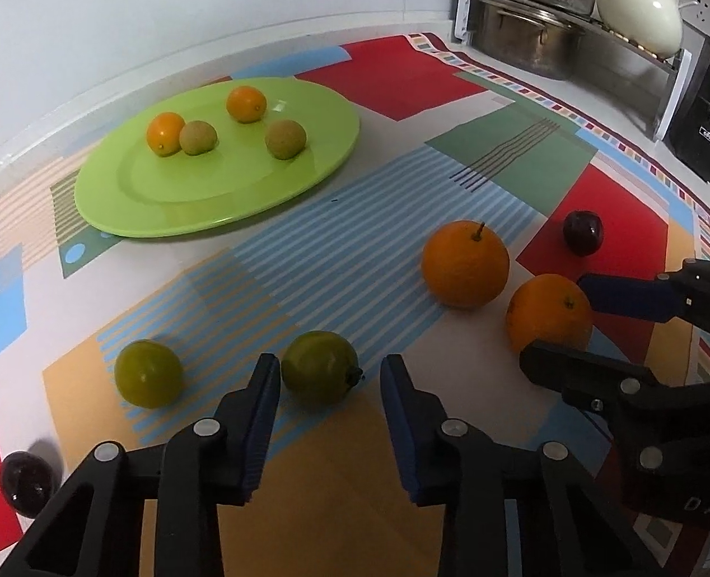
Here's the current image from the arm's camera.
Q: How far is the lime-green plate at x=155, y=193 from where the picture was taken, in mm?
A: About 193 mm
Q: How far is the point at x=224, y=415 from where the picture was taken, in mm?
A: About 84 mm
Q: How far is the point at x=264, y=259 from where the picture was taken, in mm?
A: About 169 mm
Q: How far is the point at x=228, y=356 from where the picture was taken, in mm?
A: About 136 mm
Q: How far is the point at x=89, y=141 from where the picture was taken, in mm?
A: About 226 mm
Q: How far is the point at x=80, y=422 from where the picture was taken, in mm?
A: About 109 mm
